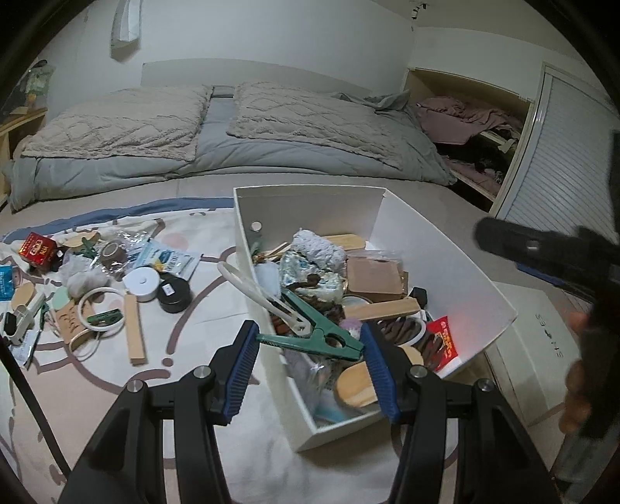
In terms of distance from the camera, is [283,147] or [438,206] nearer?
[283,147]

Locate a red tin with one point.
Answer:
[38, 250]

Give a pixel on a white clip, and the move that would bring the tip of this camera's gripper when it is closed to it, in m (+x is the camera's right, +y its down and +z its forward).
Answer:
(263, 298), offset (-0.023, -0.017, -0.006)

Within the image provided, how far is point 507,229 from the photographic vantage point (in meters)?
0.09

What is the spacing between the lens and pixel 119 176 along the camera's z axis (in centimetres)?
49.3

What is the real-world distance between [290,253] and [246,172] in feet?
1.66

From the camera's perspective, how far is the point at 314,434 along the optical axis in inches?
3.90

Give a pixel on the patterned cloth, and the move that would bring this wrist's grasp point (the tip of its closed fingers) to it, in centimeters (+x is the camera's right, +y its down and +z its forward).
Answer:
[217,310], offset (-11.3, 2.2, 15.2)

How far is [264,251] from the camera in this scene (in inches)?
14.99

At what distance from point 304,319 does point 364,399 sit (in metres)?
0.11

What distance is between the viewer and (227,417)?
6.3cm

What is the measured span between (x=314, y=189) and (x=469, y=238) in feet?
1.86

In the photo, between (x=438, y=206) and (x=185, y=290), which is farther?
(x=438, y=206)

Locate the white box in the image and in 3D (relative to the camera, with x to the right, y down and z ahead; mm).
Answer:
(465,271), at (209, 8, 266)

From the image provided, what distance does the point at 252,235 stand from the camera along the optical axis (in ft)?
1.20

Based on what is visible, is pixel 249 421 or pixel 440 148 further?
pixel 440 148

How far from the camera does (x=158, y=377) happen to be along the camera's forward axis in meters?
0.19

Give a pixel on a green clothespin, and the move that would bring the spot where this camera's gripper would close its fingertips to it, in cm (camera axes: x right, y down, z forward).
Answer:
[314, 335], offset (0.3, -0.1, -1.9)

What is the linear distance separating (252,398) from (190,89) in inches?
39.10

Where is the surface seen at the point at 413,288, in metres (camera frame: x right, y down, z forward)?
(0.160, 0.035, 0.334)

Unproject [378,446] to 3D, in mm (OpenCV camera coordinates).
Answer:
(70, 179, 179)

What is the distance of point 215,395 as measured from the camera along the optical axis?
0.07 m
